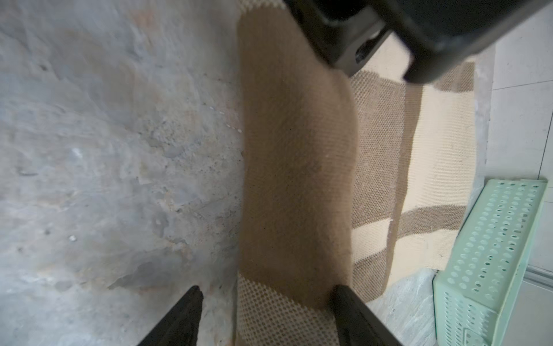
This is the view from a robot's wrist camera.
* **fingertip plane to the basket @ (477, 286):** 14 cm.
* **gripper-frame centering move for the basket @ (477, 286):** 33 cm to the right and 19 cm down.
